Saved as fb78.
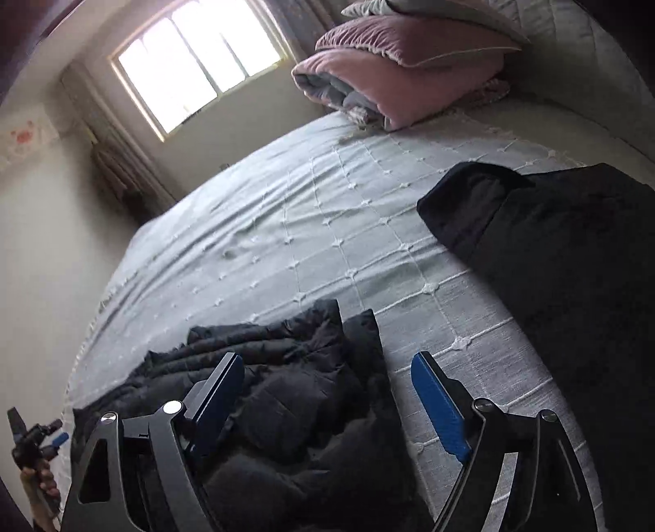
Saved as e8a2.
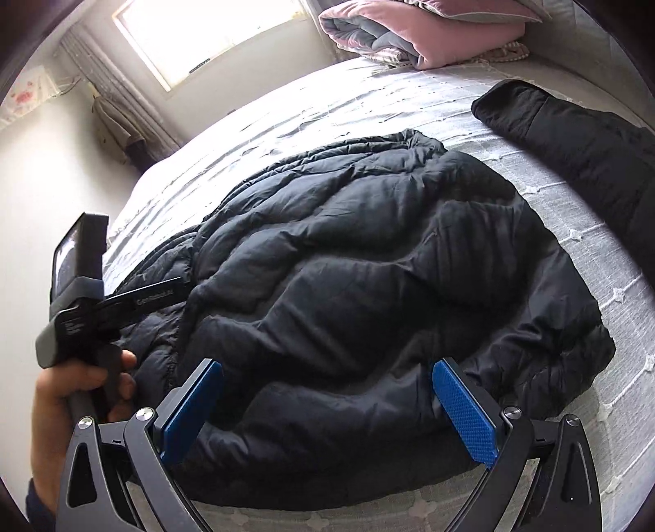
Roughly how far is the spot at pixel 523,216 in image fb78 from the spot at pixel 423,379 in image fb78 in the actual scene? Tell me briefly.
~16.4 centimetres
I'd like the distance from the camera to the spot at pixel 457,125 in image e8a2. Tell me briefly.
Somewhere near 27.7 centimetres.
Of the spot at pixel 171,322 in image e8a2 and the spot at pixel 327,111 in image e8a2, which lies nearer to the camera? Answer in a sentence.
I'd say the spot at pixel 171,322 in image e8a2.
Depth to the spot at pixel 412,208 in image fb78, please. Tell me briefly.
32.4 centimetres or so.
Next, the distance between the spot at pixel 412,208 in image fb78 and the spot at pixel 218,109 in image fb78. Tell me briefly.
Looks like 215.4 centimetres.
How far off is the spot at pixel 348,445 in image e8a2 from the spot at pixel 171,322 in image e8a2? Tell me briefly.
23.3 centimetres or so.
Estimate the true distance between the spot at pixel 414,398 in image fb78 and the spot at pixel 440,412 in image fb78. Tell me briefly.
~11.2 centimetres
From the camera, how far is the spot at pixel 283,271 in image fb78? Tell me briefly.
Maybe 35.9 centimetres.
